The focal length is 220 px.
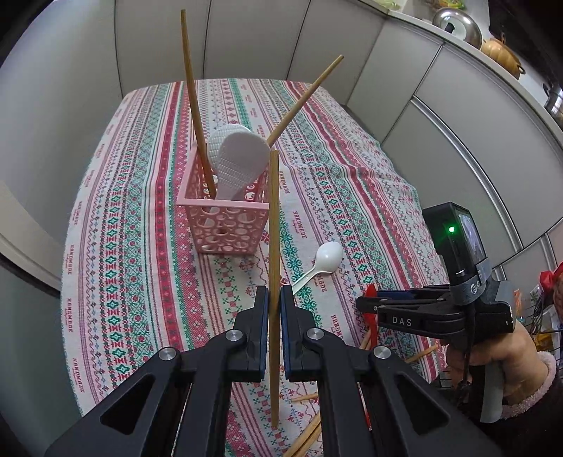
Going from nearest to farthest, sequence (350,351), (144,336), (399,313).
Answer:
1. (350,351)
2. (399,313)
3. (144,336)

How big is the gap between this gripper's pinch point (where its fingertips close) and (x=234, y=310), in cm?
10.3

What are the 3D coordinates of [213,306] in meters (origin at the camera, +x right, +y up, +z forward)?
(-0.064, -0.072, 0.211)

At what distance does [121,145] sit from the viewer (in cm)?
29.1

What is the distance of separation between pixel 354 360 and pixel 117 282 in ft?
0.80

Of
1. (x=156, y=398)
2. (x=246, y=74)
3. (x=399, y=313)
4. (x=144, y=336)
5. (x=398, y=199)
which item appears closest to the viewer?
(x=156, y=398)

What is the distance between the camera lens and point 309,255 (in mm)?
265

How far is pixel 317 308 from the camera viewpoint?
0.771ft

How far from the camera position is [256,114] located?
1.313 ft

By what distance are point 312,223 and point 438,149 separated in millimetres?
735

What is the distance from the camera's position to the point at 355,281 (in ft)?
0.86

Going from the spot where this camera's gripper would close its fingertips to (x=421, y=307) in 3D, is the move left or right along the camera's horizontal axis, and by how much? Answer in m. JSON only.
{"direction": "right", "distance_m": 0.116}

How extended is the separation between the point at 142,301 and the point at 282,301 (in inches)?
6.87

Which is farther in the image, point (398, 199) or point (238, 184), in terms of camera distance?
point (398, 199)

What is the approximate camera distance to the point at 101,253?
0.659ft

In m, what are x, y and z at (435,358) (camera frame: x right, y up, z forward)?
(0.250, -0.188, 0.227)

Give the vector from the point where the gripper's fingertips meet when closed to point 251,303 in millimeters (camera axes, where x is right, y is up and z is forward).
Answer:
(-25, -35, 92)

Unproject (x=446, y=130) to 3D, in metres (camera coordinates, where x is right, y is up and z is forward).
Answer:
(0.641, 0.400, 0.540)

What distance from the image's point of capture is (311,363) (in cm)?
6.6

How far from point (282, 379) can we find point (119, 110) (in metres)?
0.60

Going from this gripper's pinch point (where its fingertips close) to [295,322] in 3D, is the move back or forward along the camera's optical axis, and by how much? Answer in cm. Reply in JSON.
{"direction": "back", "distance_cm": 4.4}

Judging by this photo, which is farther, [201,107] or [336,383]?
[201,107]

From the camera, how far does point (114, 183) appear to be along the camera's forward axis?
25.0cm

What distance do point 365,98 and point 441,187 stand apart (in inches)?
24.93

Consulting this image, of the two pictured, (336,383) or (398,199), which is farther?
(398,199)

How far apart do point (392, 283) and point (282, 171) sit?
23.2cm

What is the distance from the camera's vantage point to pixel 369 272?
272mm
